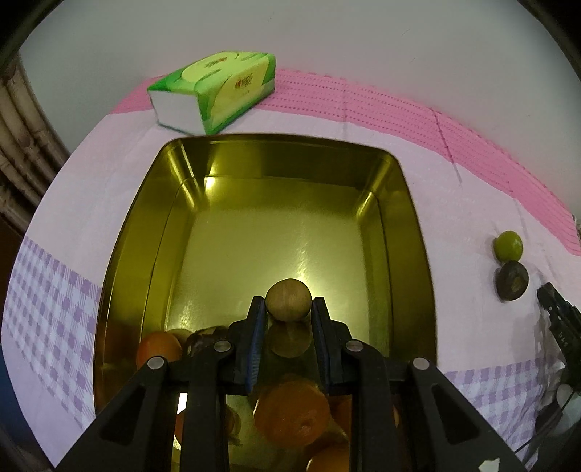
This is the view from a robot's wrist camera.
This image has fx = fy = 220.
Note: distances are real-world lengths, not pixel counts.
### Could you work out the distance between the point at (303, 64) and the point at (170, 228)? Tell me briefly.
Around 32.7 cm, point to point.

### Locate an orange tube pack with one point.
This photo doesn't show any orange tube pack.

### Point to the green tissue pack.
(214, 90)

### Can you tell how far the point at (369, 142) is from the camera? Tell me briefly.
The camera is 21.6 cm from the point at (369, 142).

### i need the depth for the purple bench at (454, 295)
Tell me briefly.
I don't see any purple bench in this image.

### Please give distance of the gold tin at (127, 232) from the point at (308, 161). Tell me briefly.
Around 13.4 cm, point to point.

